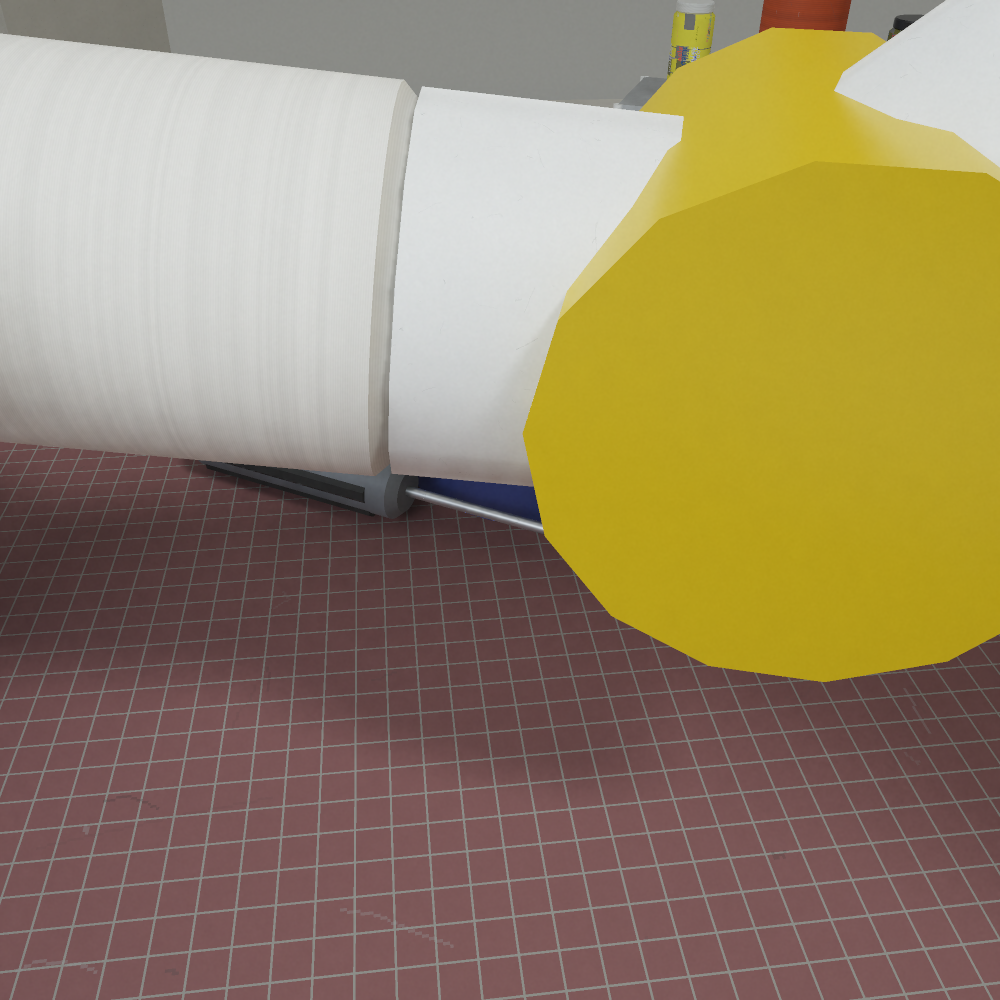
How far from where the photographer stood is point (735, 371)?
0.127m

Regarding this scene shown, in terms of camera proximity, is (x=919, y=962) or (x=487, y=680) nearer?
(x=919, y=962)

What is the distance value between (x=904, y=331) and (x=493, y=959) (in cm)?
14.1

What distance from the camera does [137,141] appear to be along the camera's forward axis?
0.132 meters

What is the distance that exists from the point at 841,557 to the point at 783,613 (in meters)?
0.014

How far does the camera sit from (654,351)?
0.127 metres

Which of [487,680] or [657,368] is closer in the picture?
[657,368]

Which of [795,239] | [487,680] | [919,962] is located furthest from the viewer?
[487,680]

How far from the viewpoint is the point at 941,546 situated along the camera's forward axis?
5.39 inches

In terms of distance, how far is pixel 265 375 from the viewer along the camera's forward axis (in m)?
0.139

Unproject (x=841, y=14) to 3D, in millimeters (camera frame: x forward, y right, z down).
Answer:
(303, 110, -157)

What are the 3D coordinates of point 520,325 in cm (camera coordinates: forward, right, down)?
(13.6, 0.3, -2.5)

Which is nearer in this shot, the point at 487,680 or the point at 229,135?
the point at 229,135

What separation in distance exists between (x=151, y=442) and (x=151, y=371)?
18 millimetres

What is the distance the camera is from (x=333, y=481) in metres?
0.296

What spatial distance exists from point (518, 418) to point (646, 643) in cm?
13.1

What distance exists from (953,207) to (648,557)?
6.5 cm

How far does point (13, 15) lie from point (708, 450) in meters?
5.028

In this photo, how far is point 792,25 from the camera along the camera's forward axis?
304 mm

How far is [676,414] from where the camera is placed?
132 millimetres

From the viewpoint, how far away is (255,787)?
0.219 meters

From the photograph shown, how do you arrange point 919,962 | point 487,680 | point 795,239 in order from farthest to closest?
point 487,680 → point 919,962 → point 795,239

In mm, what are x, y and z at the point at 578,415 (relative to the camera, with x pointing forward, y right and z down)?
(135, 11, -12)
